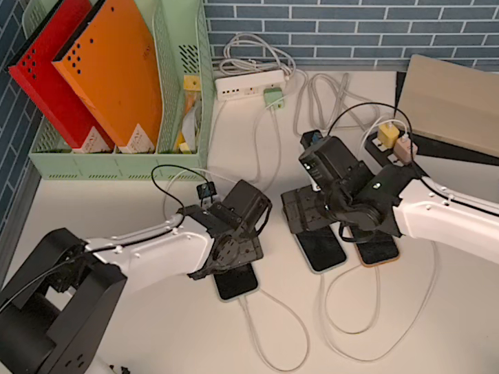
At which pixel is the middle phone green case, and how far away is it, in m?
(320, 254), 0.904 m
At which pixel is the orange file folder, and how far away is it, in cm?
(110, 63), 84.7 cm
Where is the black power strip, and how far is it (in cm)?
(386, 155), 104.4 cm
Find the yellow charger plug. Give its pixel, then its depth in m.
(388, 133), 1.024 m
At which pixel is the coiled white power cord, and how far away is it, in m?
(338, 102), 1.143 m
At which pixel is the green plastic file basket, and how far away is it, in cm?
(177, 27), 105.2 cm
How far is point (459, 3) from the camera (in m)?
1.13
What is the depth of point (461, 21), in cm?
116.8
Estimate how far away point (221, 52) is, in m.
1.22
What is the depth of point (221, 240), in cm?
66.2
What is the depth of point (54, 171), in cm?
102.4
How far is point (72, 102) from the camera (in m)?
0.87
